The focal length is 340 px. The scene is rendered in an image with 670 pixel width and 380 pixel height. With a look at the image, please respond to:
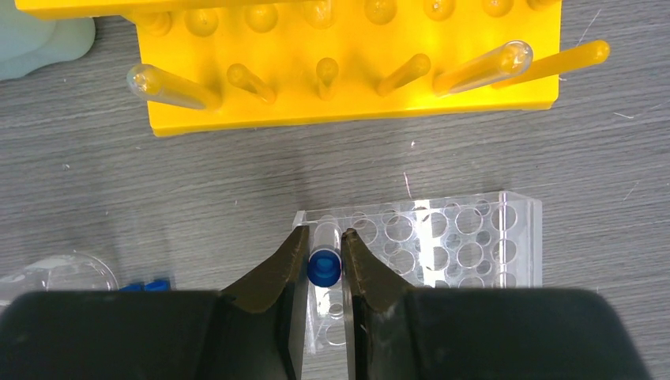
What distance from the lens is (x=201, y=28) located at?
178 millimetres

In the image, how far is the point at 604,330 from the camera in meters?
0.031

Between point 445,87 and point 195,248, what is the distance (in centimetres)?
17.3

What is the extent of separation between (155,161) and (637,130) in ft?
0.968

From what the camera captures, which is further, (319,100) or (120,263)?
(120,263)

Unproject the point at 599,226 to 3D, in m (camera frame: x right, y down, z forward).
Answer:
(0.173, 0.021, 0.218)

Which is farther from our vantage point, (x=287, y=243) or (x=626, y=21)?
(x=626, y=21)

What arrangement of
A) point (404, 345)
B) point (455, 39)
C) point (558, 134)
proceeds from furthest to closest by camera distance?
point (558, 134), point (455, 39), point (404, 345)

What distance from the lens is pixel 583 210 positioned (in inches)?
8.50

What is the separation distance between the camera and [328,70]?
12.2 centimetres

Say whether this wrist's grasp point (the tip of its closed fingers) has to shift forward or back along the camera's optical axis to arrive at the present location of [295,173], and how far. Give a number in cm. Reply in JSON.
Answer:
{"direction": "forward", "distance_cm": 5.8}

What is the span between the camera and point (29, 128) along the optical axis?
199 mm

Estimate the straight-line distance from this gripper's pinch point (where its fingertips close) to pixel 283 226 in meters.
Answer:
0.068

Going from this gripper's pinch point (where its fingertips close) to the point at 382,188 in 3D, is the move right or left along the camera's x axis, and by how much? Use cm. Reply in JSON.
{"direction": "right", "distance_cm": 3.5}

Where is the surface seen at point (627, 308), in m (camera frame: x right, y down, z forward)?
(0.200, 0.077, 0.227)

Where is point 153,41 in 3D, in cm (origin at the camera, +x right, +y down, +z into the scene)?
(-9.4, -8.1, 18.0)

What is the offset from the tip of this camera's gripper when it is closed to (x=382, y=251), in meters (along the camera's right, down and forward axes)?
(0.035, 0.018, 0.064)

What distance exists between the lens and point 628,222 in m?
0.218

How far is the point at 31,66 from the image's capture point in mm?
179

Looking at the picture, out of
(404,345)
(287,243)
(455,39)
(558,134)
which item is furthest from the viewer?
(558,134)

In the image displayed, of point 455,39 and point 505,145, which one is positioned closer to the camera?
point 455,39

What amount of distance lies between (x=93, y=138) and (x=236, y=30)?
0.107m

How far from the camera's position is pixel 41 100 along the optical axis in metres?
0.196

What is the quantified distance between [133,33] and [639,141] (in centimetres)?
31.0

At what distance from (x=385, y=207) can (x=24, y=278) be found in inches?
9.07

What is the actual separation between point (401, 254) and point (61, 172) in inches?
8.39

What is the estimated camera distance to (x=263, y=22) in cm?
17.9
